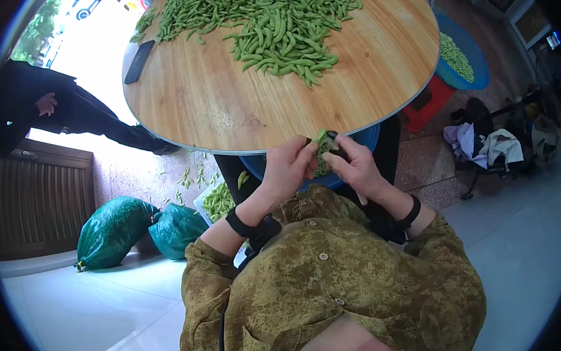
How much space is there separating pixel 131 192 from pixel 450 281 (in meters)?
1.905

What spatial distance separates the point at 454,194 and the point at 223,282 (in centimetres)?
150.9

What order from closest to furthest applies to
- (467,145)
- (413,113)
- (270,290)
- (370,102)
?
(270,290), (370,102), (467,145), (413,113)

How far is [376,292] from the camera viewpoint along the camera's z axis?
0.567 feet

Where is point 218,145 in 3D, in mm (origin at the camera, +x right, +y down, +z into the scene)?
(-128, -62, 390)

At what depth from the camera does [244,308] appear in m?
0.177

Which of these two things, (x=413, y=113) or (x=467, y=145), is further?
(x=413, y=113)

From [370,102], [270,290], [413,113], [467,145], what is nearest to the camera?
[270,290]

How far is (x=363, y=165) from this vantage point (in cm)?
28.5

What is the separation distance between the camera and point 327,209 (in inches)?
15.96

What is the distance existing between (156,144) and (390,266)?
4.625ft

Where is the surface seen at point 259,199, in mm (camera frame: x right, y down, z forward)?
(-34, 38, 309)

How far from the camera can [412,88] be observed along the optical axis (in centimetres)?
34.3

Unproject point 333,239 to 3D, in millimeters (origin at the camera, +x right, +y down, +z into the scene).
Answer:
(76, 93, 269)

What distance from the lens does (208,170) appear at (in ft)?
4.027

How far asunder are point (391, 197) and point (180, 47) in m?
0.645

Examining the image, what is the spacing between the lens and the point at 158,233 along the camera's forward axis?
1010 mm

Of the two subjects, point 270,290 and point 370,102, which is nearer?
point 270,290

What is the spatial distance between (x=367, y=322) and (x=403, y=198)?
0.245 metres

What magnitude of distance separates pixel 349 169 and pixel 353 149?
3.3 centimetres

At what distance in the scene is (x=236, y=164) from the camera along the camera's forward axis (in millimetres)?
548

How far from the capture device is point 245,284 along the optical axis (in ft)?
0.674
